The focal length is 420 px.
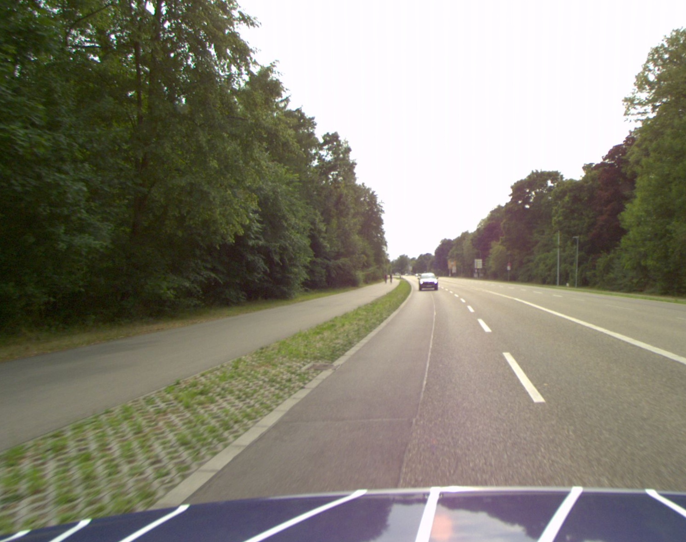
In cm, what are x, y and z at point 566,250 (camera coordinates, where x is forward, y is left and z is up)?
(4836, -2860, 269)

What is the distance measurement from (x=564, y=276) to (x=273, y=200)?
129 feet

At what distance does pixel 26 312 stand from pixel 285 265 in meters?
14.4

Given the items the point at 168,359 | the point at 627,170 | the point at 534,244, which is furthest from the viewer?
the point at 534,244

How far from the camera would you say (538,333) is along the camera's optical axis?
9.71 meters

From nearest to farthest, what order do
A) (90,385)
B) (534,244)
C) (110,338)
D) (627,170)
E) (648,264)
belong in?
(90,385)
(110,338)
(648,264)
(627,170)
(534,244)

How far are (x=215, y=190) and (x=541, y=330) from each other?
38.0ft

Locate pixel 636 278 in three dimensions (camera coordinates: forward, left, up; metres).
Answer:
(27.67, -22.28, -0.54)

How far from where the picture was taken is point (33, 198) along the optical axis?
9.95 meters

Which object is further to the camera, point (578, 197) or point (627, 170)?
point (578, 197)

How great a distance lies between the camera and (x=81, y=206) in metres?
11.6

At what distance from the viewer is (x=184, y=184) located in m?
14.1

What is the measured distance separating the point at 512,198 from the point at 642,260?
41794mm

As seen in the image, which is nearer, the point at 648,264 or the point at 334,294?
the point at 648,264

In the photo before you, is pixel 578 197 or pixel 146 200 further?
pixel 578 197

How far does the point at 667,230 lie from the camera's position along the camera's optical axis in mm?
23111

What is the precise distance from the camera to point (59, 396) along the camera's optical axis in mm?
6839

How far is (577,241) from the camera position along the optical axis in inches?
1743

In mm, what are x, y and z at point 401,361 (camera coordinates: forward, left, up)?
(8037, -1202, -1745)

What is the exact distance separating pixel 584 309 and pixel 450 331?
23.3 feet

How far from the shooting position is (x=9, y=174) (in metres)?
10.2

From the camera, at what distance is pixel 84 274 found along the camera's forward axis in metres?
12.9

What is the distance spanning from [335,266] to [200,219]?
23.2m
